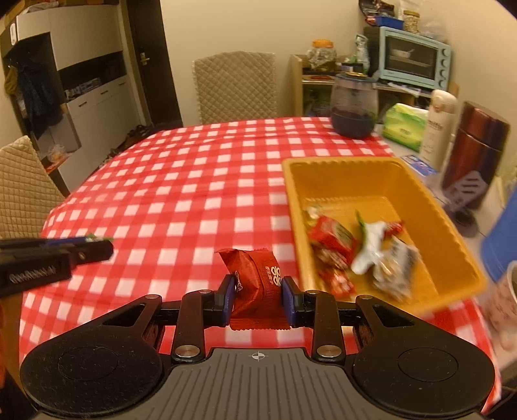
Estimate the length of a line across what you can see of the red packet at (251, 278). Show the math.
Real size ≈ 4.6 cm
Edges: (247, 251), (260, 329)
Size in the image = sqrt((260 - 247)^2 + (329 - 251)^2) = 79 px
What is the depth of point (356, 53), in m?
1.02
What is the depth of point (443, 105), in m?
0.34
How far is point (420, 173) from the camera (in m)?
0.39
